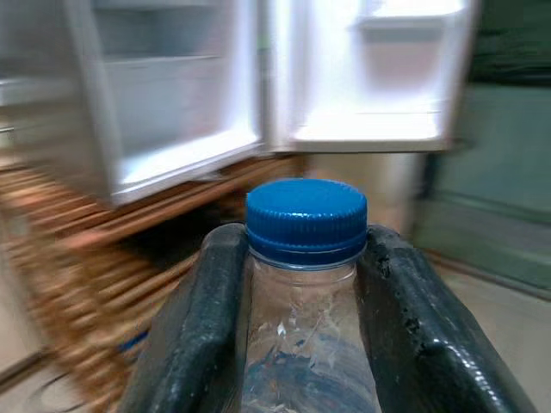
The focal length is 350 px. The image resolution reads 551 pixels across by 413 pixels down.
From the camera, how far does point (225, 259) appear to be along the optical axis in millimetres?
73

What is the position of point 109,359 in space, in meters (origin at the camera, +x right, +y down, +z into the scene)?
(-0.278, 0.264, 0.584)

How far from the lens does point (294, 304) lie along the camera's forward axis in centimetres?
8.1

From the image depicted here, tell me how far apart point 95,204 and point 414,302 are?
1.953ft

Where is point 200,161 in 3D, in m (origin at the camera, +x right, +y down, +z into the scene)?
(-0.148, -0.080, 0.688)

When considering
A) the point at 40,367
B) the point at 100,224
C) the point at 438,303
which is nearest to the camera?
the point at 438,303

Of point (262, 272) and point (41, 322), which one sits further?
point (41, 322)

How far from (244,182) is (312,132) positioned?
171 millimetres

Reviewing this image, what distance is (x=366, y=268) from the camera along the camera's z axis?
0.080m

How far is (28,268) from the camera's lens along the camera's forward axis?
2.408ft

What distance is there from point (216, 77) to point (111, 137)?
1.174 ft

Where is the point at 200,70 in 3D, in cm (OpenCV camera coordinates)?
(-17.3, -30.1, 80.3)

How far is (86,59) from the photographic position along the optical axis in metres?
0.447

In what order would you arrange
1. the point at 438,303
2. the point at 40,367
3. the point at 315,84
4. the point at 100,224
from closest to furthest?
the point at 438,303 → the point at 100,224 → the point at 315,84 → the point at 40,367

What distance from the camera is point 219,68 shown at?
77.4 centimetres

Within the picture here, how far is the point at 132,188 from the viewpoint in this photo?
22.74 inches

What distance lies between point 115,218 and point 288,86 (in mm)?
391

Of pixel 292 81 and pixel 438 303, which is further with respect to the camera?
pixel 292 81

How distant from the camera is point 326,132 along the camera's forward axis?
702 millimetres

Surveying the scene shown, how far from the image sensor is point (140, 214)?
0.553 meters

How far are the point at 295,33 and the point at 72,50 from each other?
0.363 meters

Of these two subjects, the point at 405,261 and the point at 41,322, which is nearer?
the point at 405,261

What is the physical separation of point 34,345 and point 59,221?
60.0 cm
